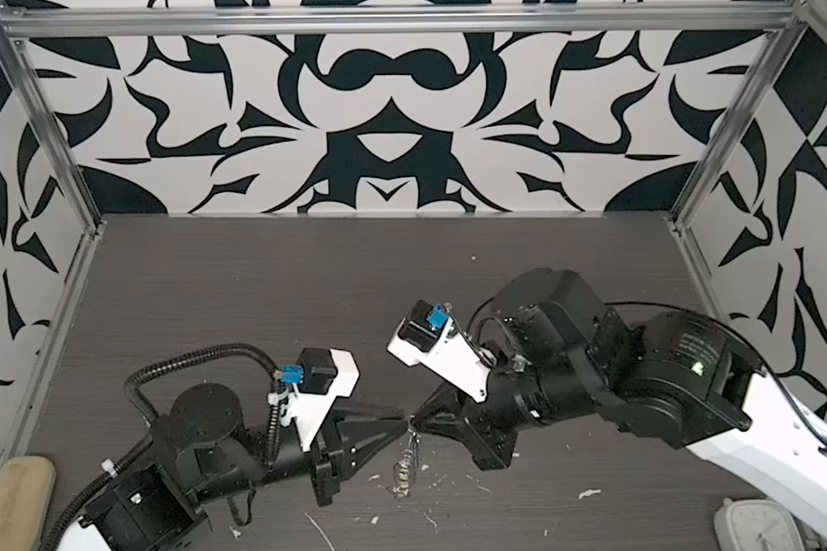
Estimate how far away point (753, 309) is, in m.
1.063
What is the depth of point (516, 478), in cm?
90.9
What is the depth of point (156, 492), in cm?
53.1
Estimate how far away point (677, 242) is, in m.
1.230
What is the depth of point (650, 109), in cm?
109.5
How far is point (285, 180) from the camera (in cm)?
121.0
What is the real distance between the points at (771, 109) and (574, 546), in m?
0.768
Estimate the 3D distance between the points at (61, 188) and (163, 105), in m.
0.269
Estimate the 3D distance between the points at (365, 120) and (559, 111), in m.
0.345
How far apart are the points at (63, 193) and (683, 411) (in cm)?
113.8
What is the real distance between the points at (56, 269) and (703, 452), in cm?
110.4
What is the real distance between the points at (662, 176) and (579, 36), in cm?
36.1
